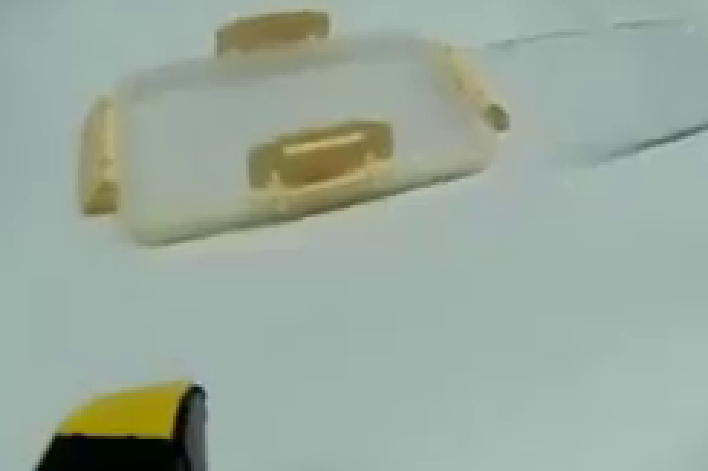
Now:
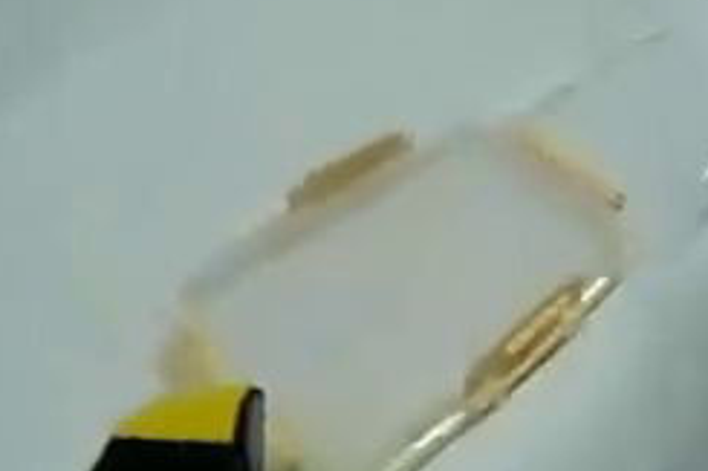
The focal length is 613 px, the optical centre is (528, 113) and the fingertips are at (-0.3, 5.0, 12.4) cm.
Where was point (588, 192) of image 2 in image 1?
[471, 103]
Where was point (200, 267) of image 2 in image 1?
[144, 81]
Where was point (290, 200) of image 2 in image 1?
[217, 43]
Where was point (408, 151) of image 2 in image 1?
[329, 31]
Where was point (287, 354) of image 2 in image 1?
[162, 145]
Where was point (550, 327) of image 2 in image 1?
[344, 159]
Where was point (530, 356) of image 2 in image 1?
[328, 180]
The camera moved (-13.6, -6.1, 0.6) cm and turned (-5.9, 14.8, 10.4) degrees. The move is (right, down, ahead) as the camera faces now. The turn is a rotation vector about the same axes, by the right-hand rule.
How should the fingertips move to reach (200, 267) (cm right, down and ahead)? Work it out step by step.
Same point in image 1: (144, 81)
Lens distortion: too large to triangulate
Depth by eye ≈ 21.2 cm
Right of the camera ≈ -12.9 cm
Down from the camera ≈ 6.1 cm
From the fingertips = (right, down, depth) − fingertips = (-12.9, 6.1, 21.2) − (-0.3, 5.0, 12.4) = (-12.6, 1.1, 8.8) cm
Would the fingertips close on that exact spot? no
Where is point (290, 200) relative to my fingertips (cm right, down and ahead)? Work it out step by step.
Same point in image 1: (217, 43)
Lens distortion: too large to triangulate
Depth by eye ≈ 21.8 cm
Right of the camera ≈ -9.0 cm
Down from the camera ≈ 3.3 cm
From the fingertips = (right, down, depth) − fingertips = (-9.0, 3.3, 21.8) − (-0.3, 5.0, 12.4) = (-8.7, -1.7, 9.4) cm
Would the fingertips close on that exact spot? no
